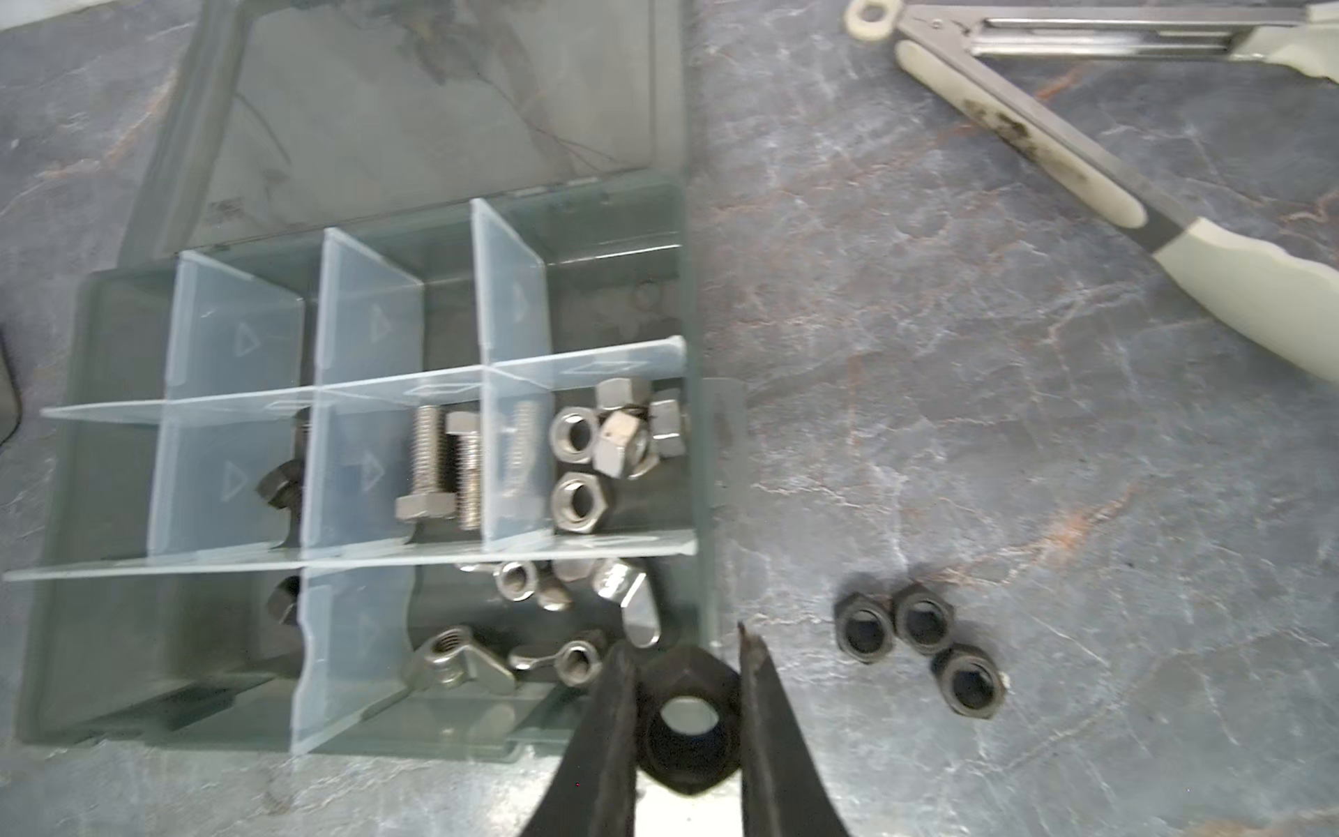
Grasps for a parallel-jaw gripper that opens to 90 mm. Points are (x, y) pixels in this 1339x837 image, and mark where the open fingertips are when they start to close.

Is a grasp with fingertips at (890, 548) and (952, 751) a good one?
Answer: Yes

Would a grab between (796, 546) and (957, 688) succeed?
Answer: No

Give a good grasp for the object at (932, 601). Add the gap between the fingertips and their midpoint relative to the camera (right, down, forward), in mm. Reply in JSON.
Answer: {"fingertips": [[895, 696], [944, 561]], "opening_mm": 52, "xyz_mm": [90, 82, 183]}

